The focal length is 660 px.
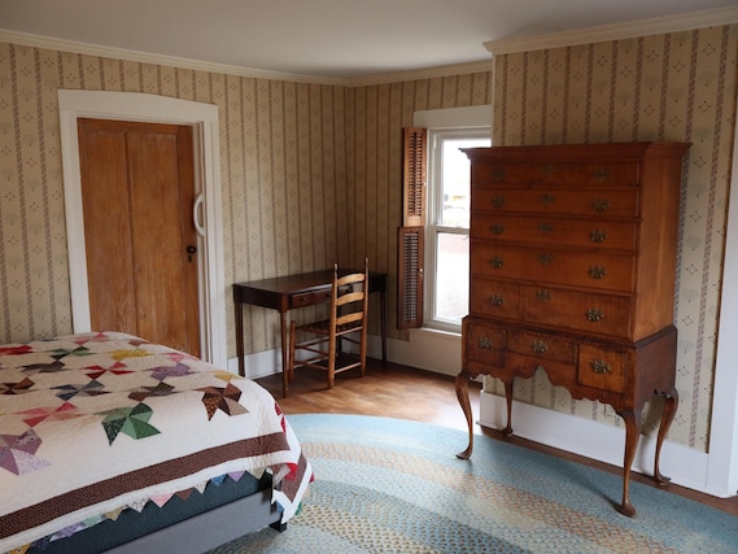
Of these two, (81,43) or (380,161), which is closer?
(81,43)

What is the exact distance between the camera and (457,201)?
4.92 meters

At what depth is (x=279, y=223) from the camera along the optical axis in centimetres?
505

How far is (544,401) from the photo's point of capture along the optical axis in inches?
146

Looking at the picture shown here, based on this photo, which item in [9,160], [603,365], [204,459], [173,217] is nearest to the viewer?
[204,459]

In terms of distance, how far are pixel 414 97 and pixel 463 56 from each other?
2.39 ft

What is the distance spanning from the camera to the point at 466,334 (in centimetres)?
340

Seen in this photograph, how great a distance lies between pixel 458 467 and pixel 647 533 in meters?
0.95

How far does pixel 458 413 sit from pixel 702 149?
2090 millimetres

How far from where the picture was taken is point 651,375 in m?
2.99

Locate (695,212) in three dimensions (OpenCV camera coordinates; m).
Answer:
(1.55, -0.31, 3.10)

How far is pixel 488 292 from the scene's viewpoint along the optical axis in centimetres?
332

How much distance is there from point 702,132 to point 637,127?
309 mm

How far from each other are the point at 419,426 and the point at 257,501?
1.53 metres

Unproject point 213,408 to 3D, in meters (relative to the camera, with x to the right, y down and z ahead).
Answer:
(-0.60, 0.50, 2.54)

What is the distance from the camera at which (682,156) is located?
3.08 meters

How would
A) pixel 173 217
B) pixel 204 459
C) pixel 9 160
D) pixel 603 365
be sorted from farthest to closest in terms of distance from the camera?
1. pixel 173 217
2. pixel 9 160
3. pixel 603 365
4. pixel 204 459

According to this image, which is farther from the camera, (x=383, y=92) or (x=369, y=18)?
(x=383, y=92)

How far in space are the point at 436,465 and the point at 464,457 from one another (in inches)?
7.0

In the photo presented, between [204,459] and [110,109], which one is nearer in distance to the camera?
[204,459]

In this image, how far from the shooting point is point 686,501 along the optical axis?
304 centimetres

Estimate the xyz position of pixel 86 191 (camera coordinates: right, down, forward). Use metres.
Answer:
(-1.71, -0.52, 4.01)

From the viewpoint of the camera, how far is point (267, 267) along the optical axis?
16.4 feet
